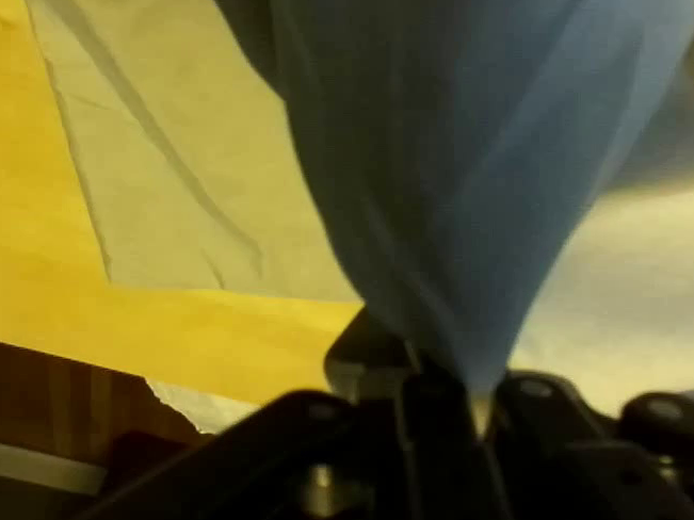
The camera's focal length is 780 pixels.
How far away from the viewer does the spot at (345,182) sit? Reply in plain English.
13.7 cm from the camera.
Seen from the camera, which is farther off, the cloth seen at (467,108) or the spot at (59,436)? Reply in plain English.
The spot at (59,436) is the more distant one.
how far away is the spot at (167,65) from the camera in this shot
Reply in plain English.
26.8 cm from the camera.
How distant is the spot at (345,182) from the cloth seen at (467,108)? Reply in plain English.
It's about 2.4 cm.
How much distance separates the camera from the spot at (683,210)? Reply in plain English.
Roughly 27.6 cm from the viewpoint.
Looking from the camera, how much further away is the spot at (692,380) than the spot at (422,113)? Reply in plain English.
It's 19.8 cm farther away.
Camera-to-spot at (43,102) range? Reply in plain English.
Looks like 28.8 cm.
